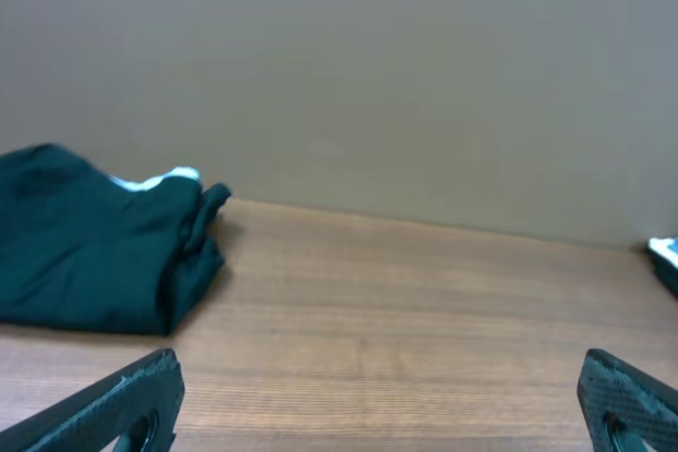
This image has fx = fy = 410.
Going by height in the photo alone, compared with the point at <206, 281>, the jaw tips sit lower.
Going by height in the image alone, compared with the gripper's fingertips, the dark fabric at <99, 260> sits higher.
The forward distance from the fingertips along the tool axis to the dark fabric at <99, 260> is 22.3 cm.
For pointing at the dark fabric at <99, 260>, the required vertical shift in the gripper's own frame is down.
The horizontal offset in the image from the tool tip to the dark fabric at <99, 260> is 23.9 cm left.
